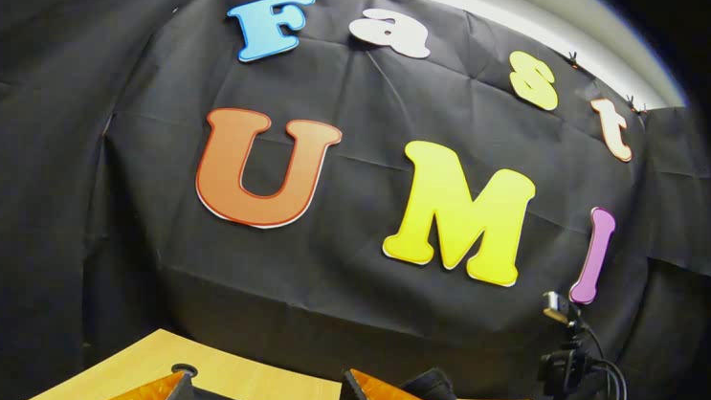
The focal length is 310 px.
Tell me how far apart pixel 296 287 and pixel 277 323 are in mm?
101

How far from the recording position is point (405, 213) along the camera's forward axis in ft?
2.184

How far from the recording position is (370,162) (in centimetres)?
69.5

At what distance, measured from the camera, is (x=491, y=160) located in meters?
0.757

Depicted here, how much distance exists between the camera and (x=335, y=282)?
0.613 m

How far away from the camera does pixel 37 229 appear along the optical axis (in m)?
0.387

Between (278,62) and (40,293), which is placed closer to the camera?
(40,293)

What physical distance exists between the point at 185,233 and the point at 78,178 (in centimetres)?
31.7

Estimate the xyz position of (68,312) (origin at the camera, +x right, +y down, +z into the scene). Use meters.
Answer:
(-0.675, 0.279, 0.441)

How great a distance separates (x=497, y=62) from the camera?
86.7cm

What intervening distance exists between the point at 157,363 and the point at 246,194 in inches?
17.50

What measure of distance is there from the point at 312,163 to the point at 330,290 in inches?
12.42

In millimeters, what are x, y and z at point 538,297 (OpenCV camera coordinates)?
(499, 247, 669)

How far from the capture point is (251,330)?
575 mm

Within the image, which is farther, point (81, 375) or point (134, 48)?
point (134, 48)

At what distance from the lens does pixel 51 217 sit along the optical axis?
423mm

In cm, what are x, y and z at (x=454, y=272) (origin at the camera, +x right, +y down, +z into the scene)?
(22.9, 17.1, 65.2)

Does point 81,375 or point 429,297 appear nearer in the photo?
point 81,375

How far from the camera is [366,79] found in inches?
30.47

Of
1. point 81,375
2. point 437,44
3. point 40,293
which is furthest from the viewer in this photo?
point 437,44

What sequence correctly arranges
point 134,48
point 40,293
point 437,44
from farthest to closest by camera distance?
point 437,44 → point 134,48 → point 40,293

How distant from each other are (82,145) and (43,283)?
1.266ft

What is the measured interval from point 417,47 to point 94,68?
89.2 cm
